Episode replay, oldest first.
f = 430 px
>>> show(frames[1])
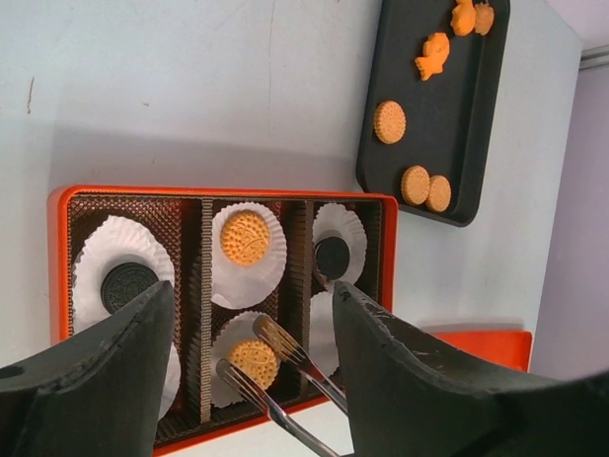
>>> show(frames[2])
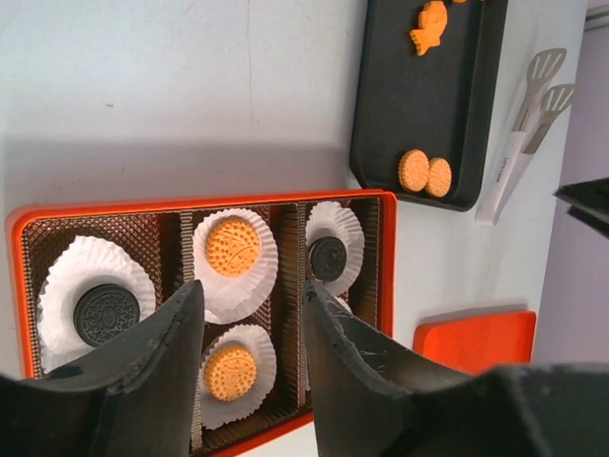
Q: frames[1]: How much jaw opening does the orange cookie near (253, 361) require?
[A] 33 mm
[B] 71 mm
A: [A]
